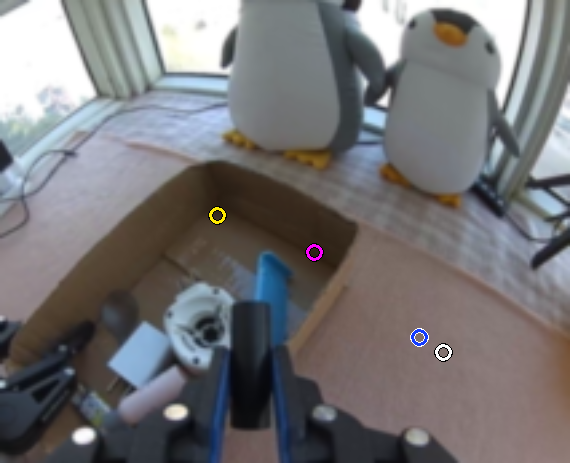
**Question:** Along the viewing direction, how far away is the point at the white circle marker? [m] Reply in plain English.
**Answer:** It's about 0.213 m away.

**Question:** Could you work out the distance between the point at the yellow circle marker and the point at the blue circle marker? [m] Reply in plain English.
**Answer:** Around 0.224 m, point to point.

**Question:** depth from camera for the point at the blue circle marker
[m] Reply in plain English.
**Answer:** It's roughly 0.222 m from the lens.

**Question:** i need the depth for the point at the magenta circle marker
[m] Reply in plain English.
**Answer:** Its depth is about 0.268 m.

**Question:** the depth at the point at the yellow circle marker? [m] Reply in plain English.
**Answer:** Close to 0.305 m.

